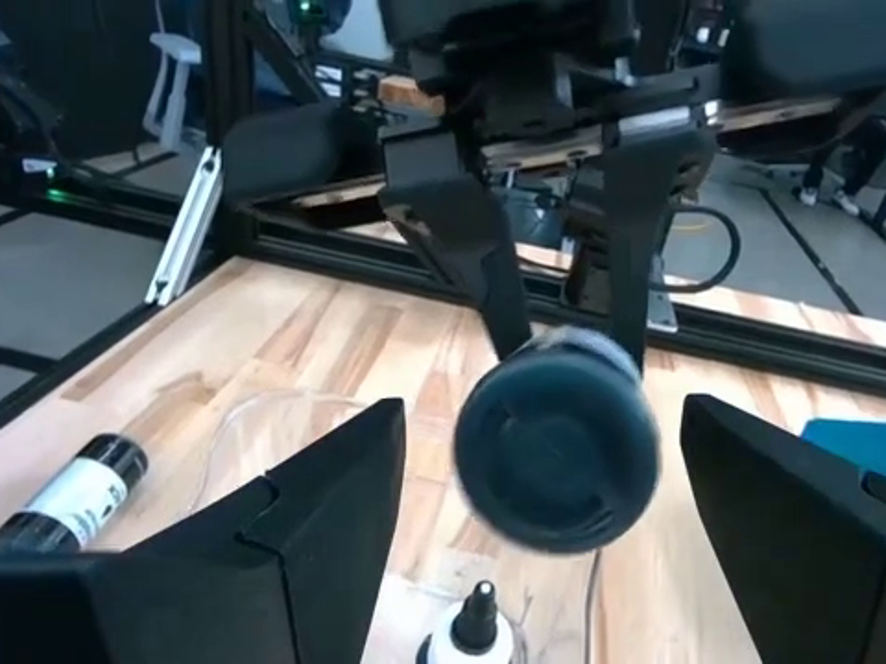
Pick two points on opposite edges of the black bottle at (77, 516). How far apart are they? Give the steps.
Real span ≈ 3.5 cm
Endpoints: (46, 485), (95, 535)
Span in pixels = √((95 - 46)² + (535 - 485)²) = 70 px
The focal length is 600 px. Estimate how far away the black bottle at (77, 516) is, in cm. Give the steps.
Depth = focal length · real span / span in pixels = 600 · 3.5 / 70 = 30.0 cm
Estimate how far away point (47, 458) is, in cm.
35.0
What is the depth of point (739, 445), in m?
0.085
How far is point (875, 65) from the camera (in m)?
0.140
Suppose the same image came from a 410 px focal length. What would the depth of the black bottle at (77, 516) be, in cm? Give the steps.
Depth = focal length · real span / span in pixels = 410 · 3.5 / 70 = 20.5 cm
